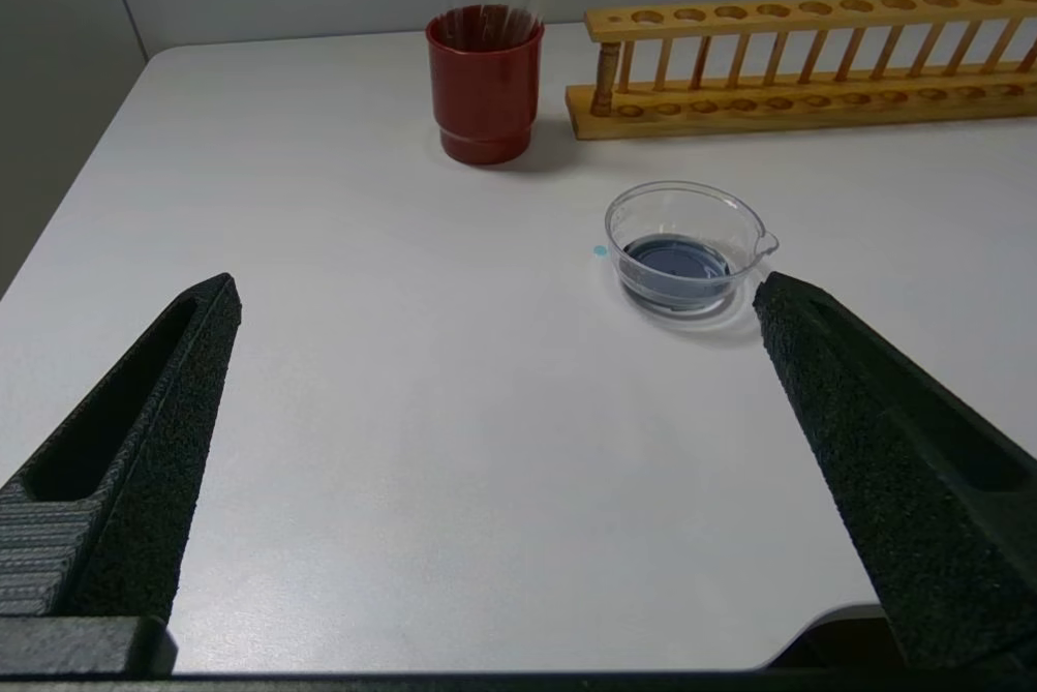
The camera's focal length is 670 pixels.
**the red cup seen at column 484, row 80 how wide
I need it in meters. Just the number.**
0.075

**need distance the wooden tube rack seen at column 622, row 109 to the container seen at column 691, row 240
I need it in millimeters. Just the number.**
154

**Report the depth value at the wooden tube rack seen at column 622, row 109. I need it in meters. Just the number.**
0.526

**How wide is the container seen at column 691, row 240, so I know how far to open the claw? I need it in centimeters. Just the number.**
8.9

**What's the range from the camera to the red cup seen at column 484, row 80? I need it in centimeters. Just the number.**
44.9

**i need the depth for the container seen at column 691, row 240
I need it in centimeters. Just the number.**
42.4

